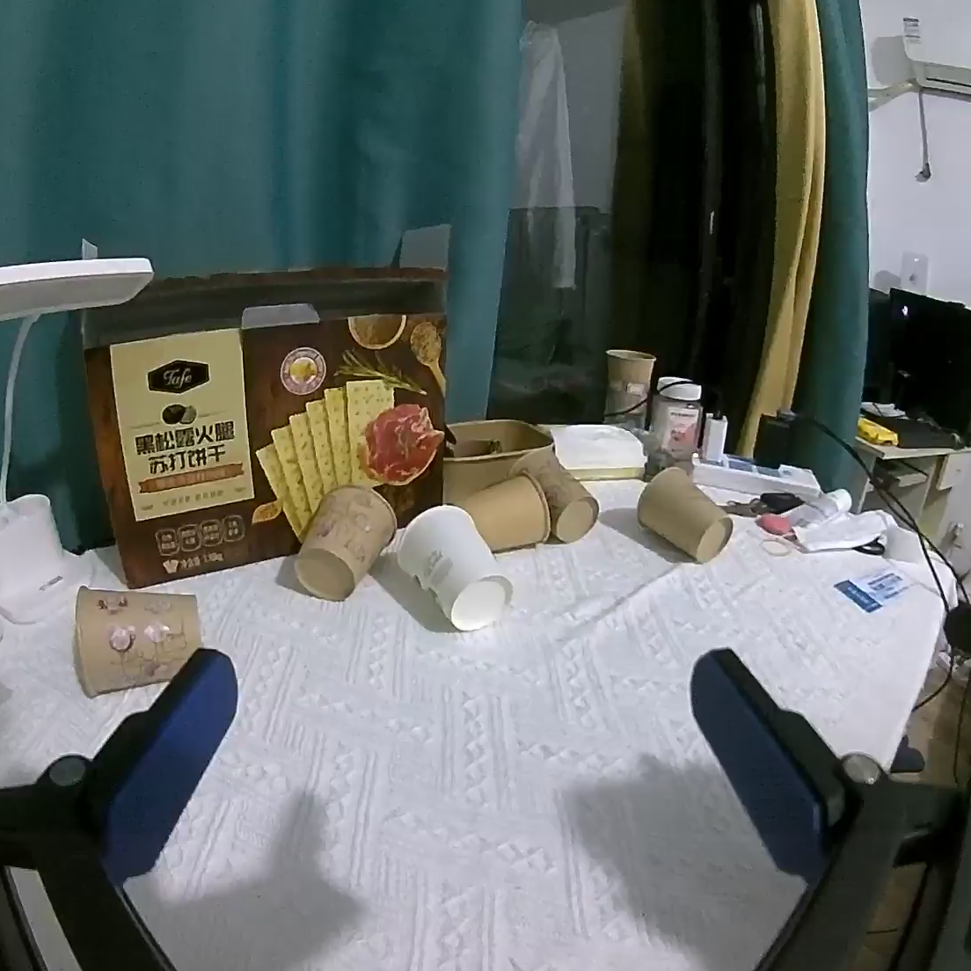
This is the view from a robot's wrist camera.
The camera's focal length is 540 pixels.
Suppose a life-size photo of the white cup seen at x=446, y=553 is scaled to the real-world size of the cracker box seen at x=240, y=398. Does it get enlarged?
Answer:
Yes
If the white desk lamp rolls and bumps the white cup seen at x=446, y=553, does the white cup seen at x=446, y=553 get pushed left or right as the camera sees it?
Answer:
Right
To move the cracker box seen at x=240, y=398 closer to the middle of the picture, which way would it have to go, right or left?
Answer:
Right
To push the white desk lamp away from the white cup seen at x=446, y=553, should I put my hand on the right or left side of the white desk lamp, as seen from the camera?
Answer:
Right
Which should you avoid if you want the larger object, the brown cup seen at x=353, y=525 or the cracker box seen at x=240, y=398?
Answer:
The brown cup
